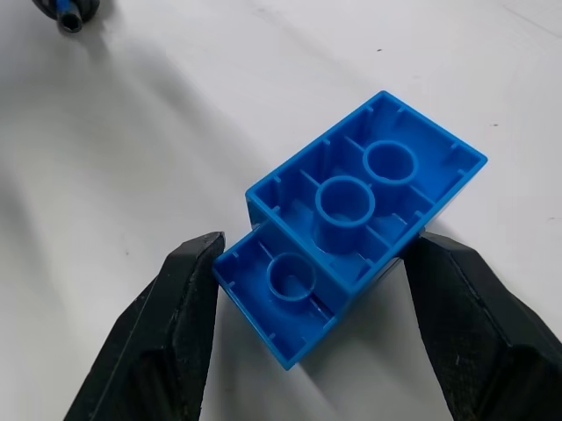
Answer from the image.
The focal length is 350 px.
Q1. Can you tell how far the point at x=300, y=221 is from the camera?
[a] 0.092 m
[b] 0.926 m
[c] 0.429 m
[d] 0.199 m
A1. a

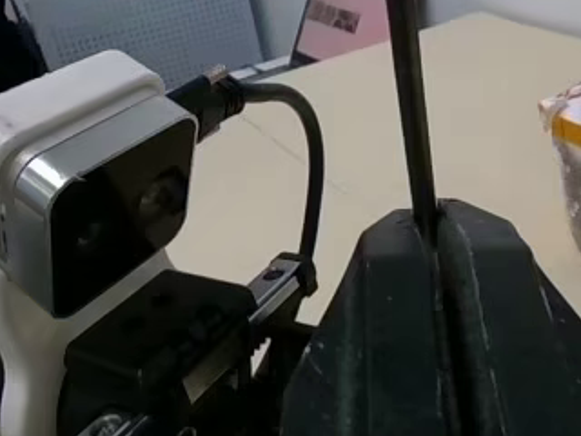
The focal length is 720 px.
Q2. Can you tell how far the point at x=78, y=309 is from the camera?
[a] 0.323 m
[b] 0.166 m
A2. b

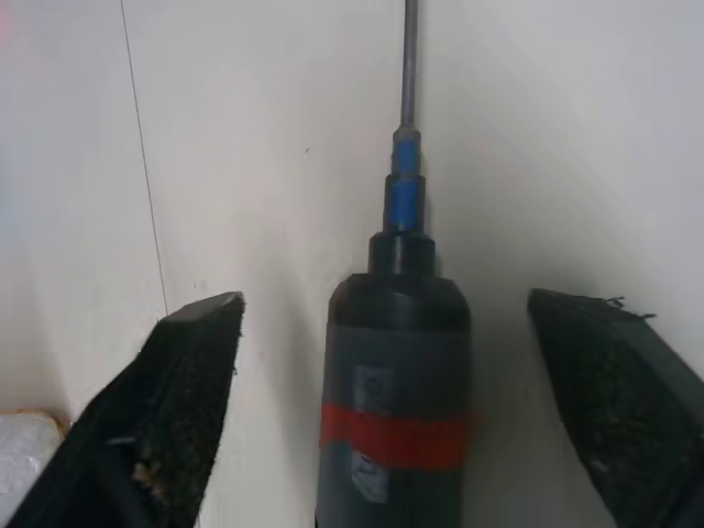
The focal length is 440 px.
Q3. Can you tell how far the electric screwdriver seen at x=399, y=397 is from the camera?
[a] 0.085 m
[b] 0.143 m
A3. a

